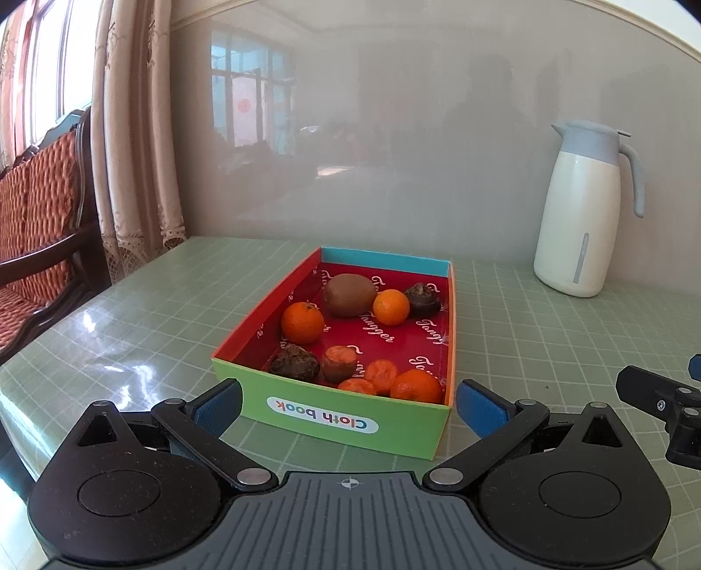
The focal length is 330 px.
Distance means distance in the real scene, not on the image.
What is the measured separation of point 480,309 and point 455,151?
27.9cm

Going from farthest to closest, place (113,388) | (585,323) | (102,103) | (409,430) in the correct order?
(102,103)
(585,323)
(113,388)
(409,430)

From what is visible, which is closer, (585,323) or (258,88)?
(585,323)

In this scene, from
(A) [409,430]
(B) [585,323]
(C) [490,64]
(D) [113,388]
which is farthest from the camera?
(C) [490,64]

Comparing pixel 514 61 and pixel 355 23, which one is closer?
pixel 514 61

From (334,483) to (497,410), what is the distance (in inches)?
2.62

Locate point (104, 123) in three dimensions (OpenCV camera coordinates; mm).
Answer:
(-505, -370, 455)

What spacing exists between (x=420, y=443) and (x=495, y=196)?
0.453 metres

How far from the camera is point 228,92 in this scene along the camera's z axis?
1.742 ft

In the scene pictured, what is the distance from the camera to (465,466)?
0.208ft

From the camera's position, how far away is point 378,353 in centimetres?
31.2

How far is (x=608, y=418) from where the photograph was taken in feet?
0.229

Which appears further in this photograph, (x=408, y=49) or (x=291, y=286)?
(x=408, y=49)

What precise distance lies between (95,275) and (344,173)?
2.107 feet

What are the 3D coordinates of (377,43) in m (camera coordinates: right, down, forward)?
(0.047, -0.444, 0.429)

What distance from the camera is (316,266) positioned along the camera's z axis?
1.303 ft

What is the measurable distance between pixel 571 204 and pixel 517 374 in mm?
270

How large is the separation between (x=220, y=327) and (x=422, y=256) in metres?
0.370

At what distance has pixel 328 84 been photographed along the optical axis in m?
0.485

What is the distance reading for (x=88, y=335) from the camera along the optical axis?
315mm

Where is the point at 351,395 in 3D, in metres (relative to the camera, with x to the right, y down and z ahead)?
(0.001, 0.054, 0.188)

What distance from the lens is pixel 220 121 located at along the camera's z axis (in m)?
0.563

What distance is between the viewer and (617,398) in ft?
0.762
